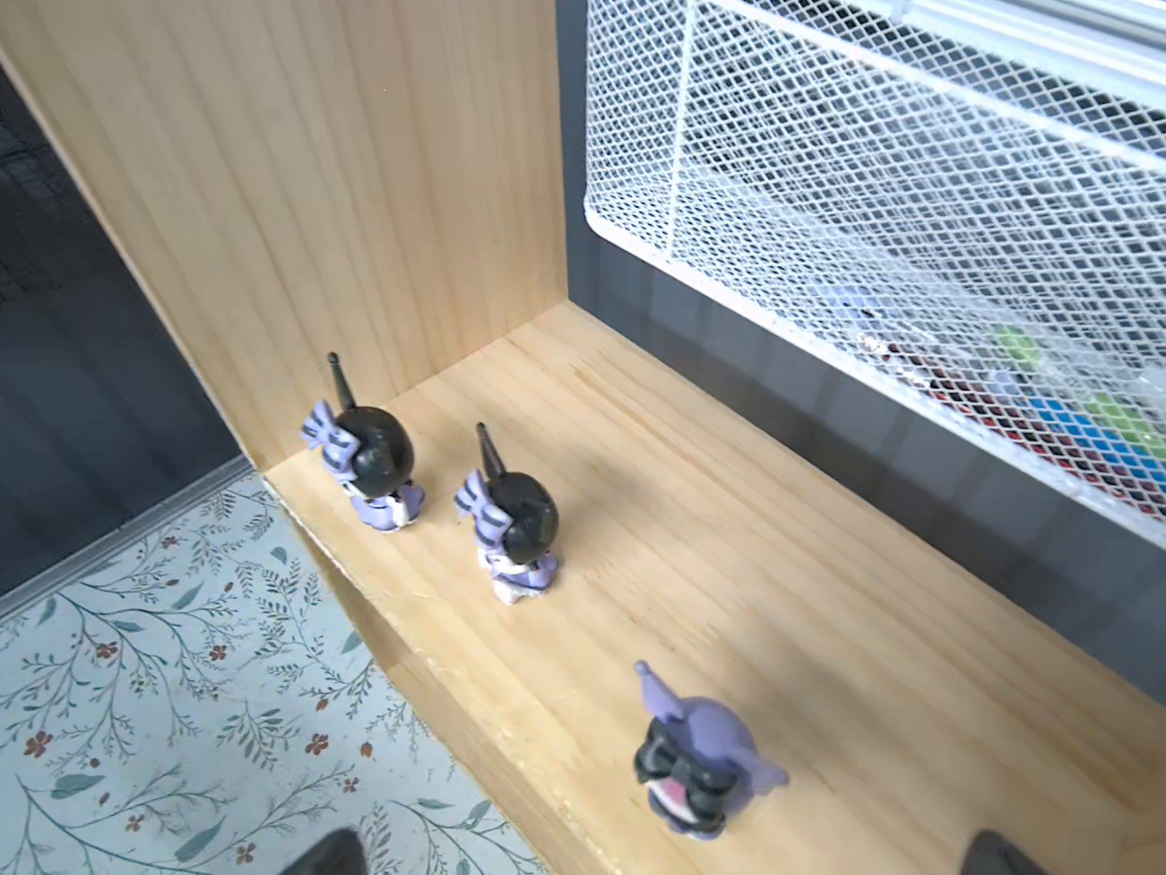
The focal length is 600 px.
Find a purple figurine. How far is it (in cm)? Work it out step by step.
Pixel: (513, 512)
Edge pixels: (474, 523), (548, 494)
Apparent size = √((548 - 474)² + (523 - 494)²) = 79 px
Real size ≈ 2.9 cm
Depth = focal length · real size / apparent size = 600 · 2.9 / 79 = 22.0 cm
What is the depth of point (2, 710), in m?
0.48
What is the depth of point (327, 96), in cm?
22.8
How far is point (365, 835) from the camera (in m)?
0.45
